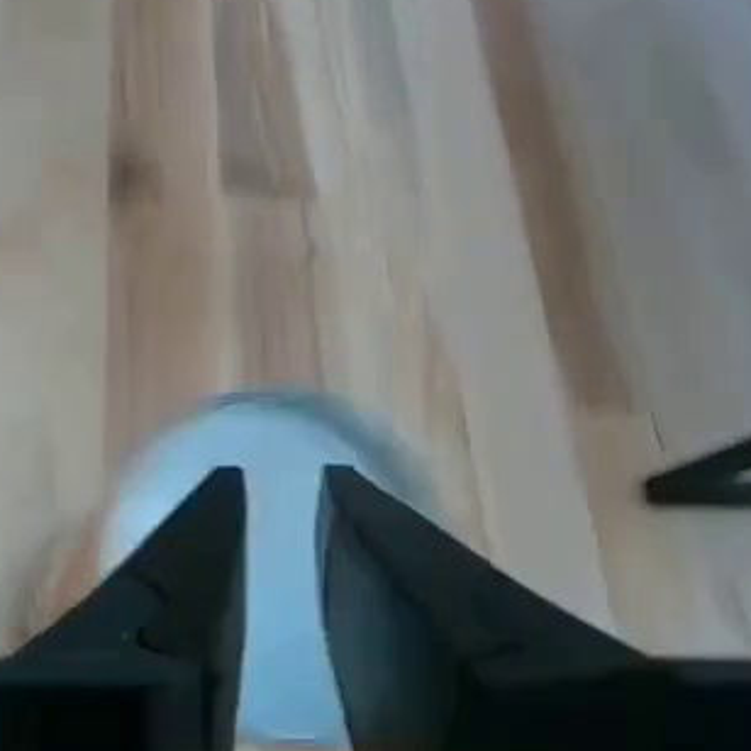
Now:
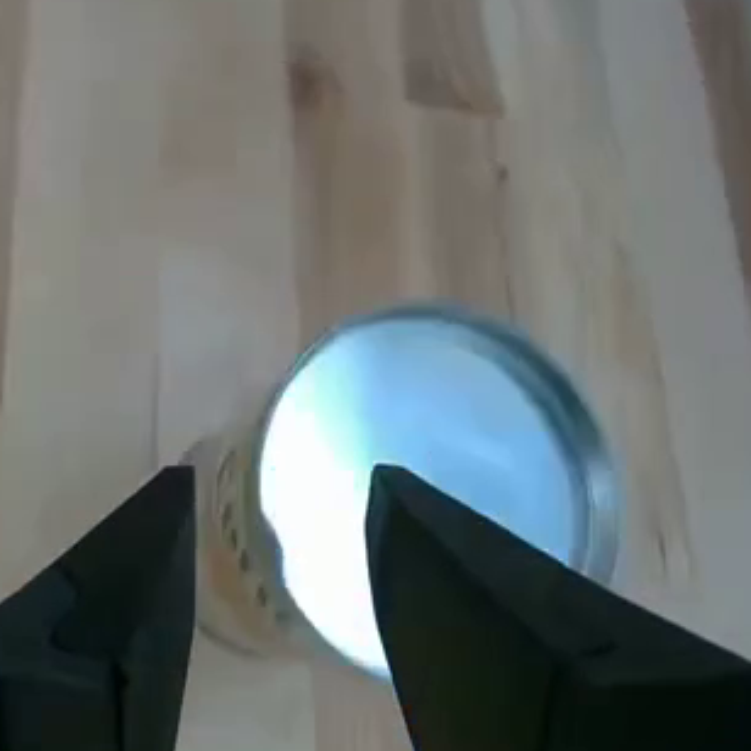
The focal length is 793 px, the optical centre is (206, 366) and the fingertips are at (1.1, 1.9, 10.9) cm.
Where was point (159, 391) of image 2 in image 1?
out of view
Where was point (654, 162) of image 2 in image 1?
[464, 241]
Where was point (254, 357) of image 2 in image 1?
[58, 430]
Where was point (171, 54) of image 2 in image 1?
[0, 155]
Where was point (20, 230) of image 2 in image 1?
out of view
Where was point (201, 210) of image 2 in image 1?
[17, 295]
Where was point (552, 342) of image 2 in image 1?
[362, 405]
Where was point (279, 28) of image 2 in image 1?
[104, 126]
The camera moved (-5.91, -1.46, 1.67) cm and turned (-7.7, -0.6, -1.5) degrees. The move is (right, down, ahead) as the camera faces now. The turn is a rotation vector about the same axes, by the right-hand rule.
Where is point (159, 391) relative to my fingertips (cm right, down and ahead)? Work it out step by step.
Same point in image 1: out of view, so can't triangulate
Depth ≈ 23.3 cm
Right of the camera = (x - centre x) * depth / focal length = (159 - 206) * 23.3 / 793 = -1.4 cm
Down from the camera = (y - centre y) * depth / focal length = (391 - 366) * 23.3 / 793 = 0.7 cm
From the fingertips = (right, down, depth) - fingertips = (-1.4, 0.7, 23.3) - (1.1, 1.9, 10.9) = (-2.5, -1.2, 12.4) cm
Would closing now pinch that exact spot? no
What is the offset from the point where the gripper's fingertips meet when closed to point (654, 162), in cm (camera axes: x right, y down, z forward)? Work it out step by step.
Same point in image 1: (464, 241)
Lens distortion: small
With the camera's turn undone = (464, 241) rotated by (7.7, 0.6, 1.5) degrees = (486, 135)
Parallax in x = 486 - 654 = -168 px
Pixels from centre = 486 - 206 = 280 px
Depth = (focal length * move right - pixels from centre * move ahead) / parallax = (793 * (-5.91) - 280 * 1.67) / (-168) = (-4686.63 - 467.6) / (-168) = -5154.23 / (-168) = 30.7 cm
Right of the camera ≈ 17.5 cm
Down from the camera ≈ -8.0 cm
From the fingertips = (right, down, depth) - fingertips = (17.5, -8.0, 30.7) - (1.1, 1.9, 10.9) = (16.4, -9.9, 19.8) cm
Would closing now pinch that exact spot? no
